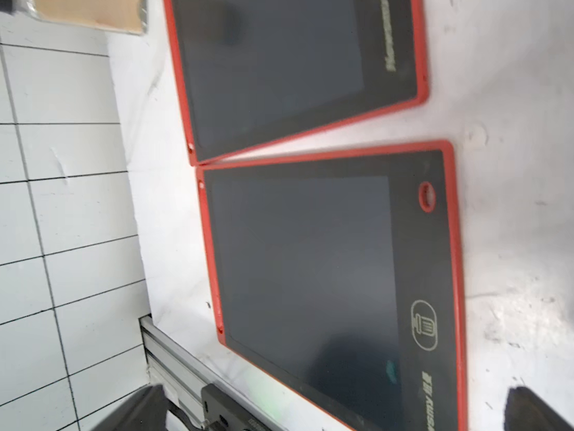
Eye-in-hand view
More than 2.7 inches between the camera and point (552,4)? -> Yep.
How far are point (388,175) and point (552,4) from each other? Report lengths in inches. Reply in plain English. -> Point (552,4) lies at a distance from point (388,175) of about 3.1 inches.
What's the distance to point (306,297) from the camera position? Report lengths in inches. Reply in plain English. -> The photo places point (306,297) at a depth of 8.4 inches.
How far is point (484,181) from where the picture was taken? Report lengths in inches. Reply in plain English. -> In this image, the depth of point (484,181) is roughly 4.7 inches.
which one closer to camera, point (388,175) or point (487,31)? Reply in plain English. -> From the camera's viewpoint, the closer of point (388,175) and point (487,31) is point (487,31).
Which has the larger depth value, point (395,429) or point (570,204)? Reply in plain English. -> Of the pair point (395,429) and point (570,204), the one farther out is point (395,429).
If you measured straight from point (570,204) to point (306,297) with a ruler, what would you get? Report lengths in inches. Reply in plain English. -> The estimated distance from point (306,297) to point (570,204) is 5.8 inches.
